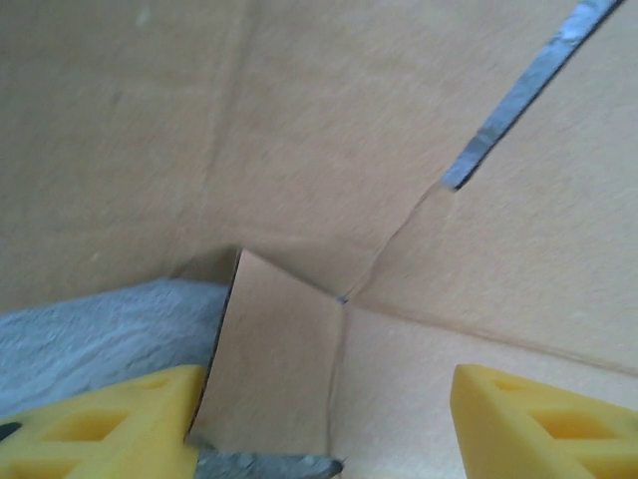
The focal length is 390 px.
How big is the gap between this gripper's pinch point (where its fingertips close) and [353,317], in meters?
0.038

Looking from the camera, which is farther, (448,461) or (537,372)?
(537,372)

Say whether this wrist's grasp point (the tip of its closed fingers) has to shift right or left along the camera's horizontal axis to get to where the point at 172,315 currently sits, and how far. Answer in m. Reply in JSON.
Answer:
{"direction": "left", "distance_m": 0.044}

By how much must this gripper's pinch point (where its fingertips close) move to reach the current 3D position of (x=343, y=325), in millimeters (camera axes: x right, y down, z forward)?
(5, -7, 34)

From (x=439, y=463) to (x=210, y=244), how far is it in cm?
10.0

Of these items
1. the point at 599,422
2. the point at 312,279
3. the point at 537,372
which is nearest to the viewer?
the point at 599,422

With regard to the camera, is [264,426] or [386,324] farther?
[386,324]

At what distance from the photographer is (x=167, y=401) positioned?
73 mm

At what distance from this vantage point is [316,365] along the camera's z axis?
117 mm

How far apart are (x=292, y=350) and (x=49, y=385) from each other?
61 millimetres

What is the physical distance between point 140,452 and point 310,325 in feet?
0.203

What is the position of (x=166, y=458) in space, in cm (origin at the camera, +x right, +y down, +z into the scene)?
(-2.9, 4.1, 7.2)

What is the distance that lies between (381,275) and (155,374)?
72 mm

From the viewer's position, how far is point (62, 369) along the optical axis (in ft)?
0.315

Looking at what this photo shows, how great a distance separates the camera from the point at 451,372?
136mm

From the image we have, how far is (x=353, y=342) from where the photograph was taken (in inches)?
4.98

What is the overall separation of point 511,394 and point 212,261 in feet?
0.268

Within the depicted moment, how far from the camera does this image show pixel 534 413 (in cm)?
6.8

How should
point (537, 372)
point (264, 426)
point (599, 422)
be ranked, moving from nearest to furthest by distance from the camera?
point (599, 422), point (264, 426), point (537, 372)

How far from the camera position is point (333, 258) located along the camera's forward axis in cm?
12.0

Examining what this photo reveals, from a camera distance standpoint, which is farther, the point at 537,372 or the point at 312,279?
the point at 537,372

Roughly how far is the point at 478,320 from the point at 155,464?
113 millimetres

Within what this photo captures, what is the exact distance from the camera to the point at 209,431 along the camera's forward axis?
0.087 m

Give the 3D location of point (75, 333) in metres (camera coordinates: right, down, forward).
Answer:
(-0.064, 0.024, 0.099)

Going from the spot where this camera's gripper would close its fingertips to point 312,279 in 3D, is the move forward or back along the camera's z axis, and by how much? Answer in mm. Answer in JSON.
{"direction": "forward", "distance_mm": 30}

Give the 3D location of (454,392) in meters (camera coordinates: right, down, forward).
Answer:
(0.031, 0.036, 0.093)

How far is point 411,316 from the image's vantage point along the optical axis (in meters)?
0.136
